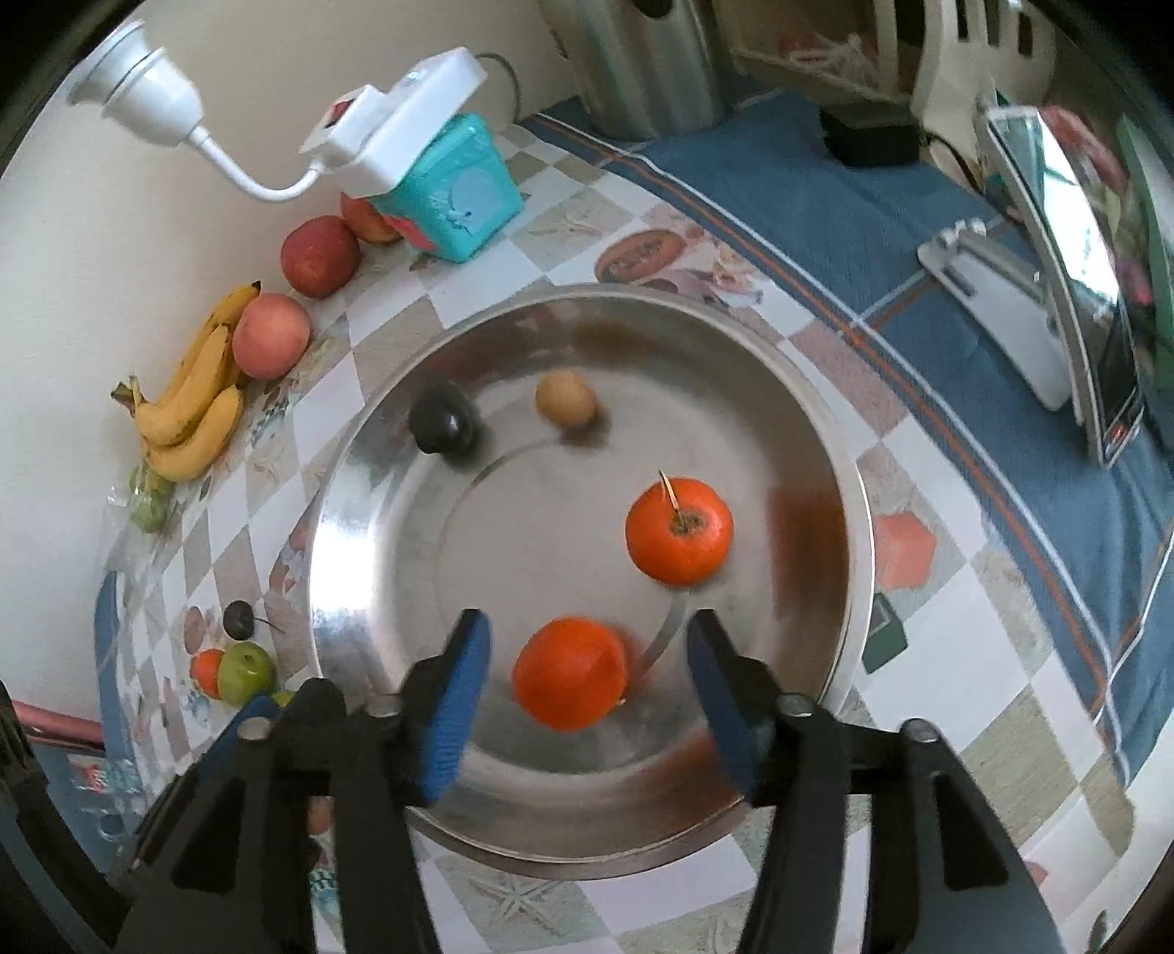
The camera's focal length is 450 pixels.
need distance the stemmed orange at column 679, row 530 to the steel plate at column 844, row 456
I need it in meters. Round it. 0.06
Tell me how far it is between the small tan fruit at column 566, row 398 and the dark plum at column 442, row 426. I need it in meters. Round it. 0.06
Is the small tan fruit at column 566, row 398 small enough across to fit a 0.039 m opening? Yes.
